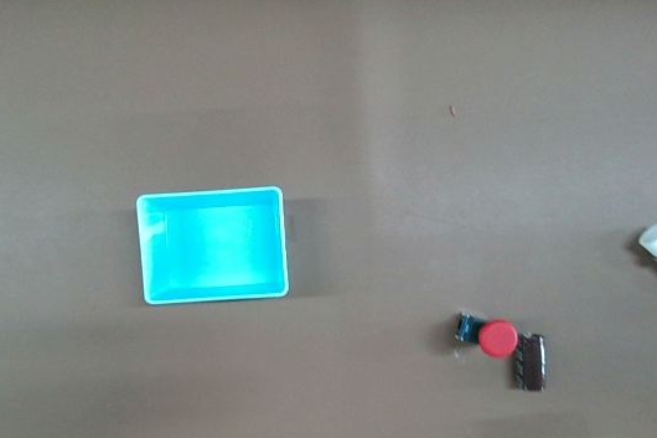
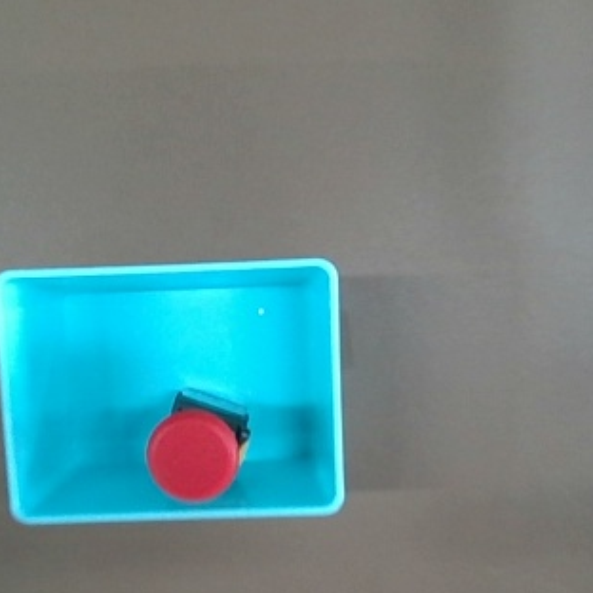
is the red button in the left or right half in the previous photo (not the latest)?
Right.
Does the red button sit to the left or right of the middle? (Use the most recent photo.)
Left.
